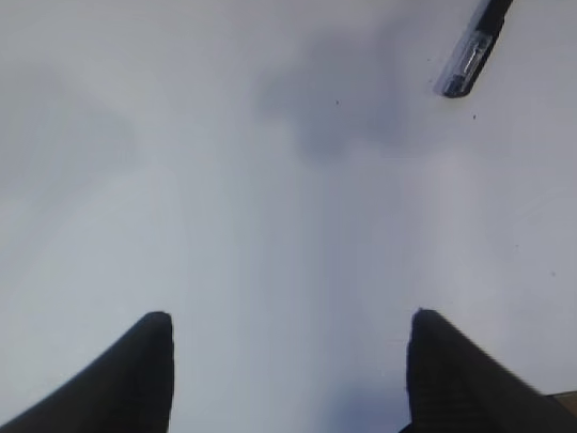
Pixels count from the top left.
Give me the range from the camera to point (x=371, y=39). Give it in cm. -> 28.2 cm.
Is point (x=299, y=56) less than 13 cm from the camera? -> No.
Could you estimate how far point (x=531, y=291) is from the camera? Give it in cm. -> That's 30.9 cm.
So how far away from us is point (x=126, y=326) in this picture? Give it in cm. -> About 28.0 cm.
